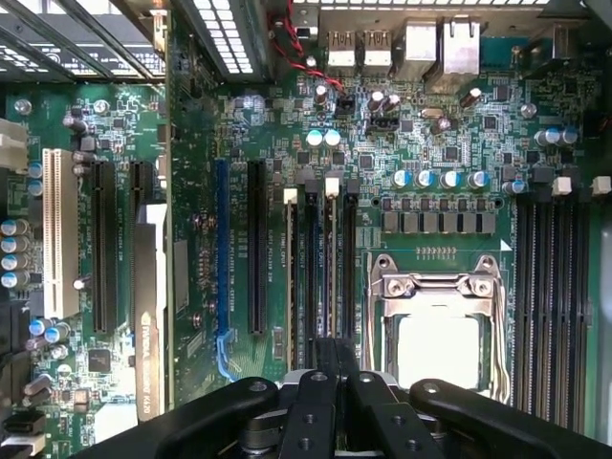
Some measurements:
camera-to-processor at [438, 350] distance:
7.8 inches
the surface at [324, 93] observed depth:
7.5 inches
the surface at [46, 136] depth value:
7.9 inches
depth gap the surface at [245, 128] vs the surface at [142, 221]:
2.6 inches
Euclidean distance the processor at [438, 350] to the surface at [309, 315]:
2.8 inches
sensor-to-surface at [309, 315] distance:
7.9 inches
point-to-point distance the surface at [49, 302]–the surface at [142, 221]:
3.8 inches
